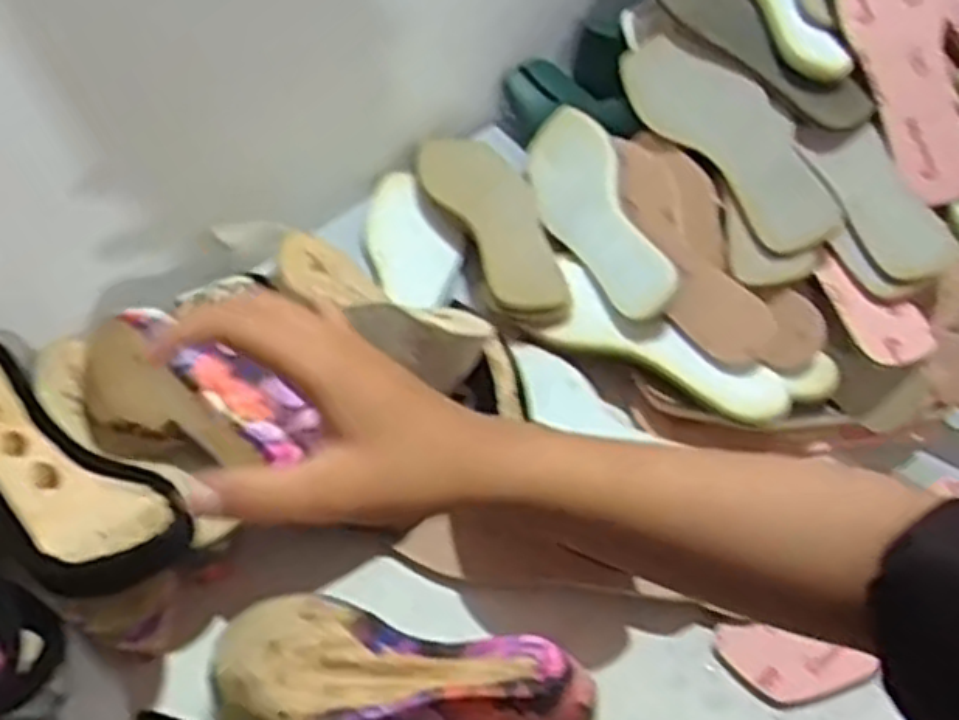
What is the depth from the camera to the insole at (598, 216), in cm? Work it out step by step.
Edge pixels: (548, 117), (646, 320)
Physical size across the view ≈ 18.6 cm
Size in the image = sqrt((646 - 548)^2 + (320 - 117)^2) = 225 px
Focal length ≈ 970 px
Depth = focal length * physical size / size in the image = 970 * 18.6 / 225 = 80.2 cm
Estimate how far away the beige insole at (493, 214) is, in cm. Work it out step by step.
Edge pixels: (445, 138), (556, 311)
Physical size across the view ≈ 17.1 cm
Size in the image = sqrt((556 - 445)^2 + (311 - 138)^2) = 206 px
Depth = focal length * physical size / size in the image = 970 * 17.1 / 206 = 80.5 cm
